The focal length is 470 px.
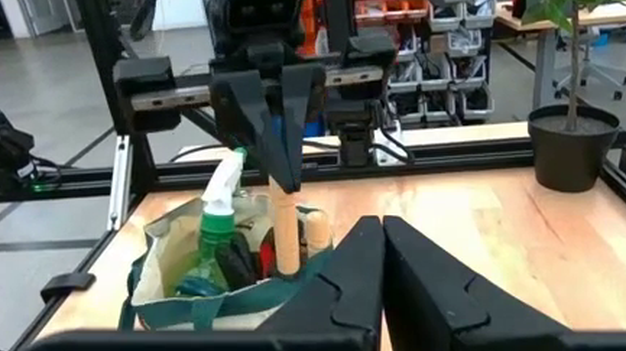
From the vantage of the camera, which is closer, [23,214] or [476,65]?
[476,65]

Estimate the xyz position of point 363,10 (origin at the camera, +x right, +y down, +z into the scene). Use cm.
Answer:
(26.5, -85.4, 238.1)

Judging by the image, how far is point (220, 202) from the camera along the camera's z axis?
39.9 cm

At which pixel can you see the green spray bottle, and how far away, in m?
[219, 217], 0.398 m

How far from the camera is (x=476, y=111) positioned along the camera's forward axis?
7.783ft

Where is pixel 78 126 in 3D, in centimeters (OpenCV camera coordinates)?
(-182.5, -38.7, 370.6)

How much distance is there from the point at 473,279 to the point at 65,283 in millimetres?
640

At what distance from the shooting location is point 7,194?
844 mm

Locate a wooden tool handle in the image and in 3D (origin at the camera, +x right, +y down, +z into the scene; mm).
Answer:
[288,239], at (-17, 46, 341)

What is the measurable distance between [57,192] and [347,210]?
524mm

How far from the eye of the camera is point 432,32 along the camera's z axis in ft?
7.553

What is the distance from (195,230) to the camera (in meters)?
0.434

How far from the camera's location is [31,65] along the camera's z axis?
5.343 m

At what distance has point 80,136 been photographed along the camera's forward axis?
3517mm

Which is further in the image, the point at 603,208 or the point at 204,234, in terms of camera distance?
the point at 603,208

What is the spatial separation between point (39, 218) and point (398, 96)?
6.897 ft

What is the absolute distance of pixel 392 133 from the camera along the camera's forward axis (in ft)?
2.735

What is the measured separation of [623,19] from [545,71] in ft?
1.652

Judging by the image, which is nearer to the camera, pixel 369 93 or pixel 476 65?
pixel 369 93
